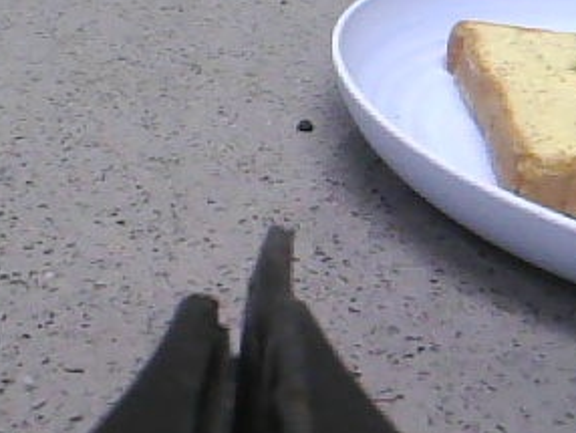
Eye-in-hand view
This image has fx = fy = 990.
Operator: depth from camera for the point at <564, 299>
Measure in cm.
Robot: 26.3 cm, roughly.
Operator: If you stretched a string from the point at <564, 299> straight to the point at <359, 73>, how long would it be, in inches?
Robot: About 4.3 in apart.
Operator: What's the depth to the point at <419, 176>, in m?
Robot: The point at <419, 176> sits about 0.266 m away.
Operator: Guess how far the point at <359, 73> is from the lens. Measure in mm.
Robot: Estimated at 331 mm.
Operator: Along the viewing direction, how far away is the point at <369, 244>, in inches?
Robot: Roughly 10.8 in.
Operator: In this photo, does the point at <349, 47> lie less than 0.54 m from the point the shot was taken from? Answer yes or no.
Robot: yes
